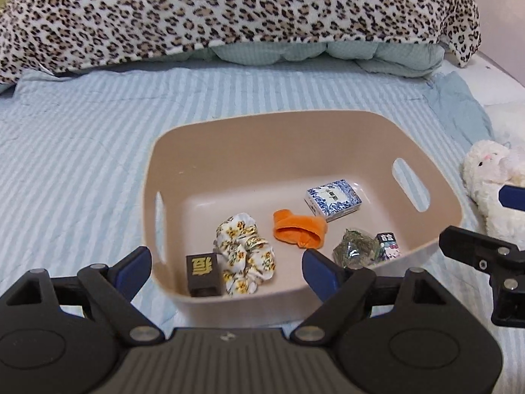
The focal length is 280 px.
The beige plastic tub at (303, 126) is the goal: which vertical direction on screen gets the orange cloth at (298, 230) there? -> up
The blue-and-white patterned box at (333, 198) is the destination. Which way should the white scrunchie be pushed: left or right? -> right
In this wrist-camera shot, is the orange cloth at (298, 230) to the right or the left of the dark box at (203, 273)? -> right
